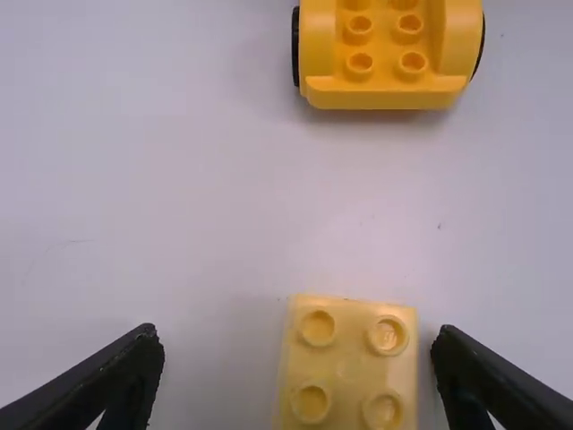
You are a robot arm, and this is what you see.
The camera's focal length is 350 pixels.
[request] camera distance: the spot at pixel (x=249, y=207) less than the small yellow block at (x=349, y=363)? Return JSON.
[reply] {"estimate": false}
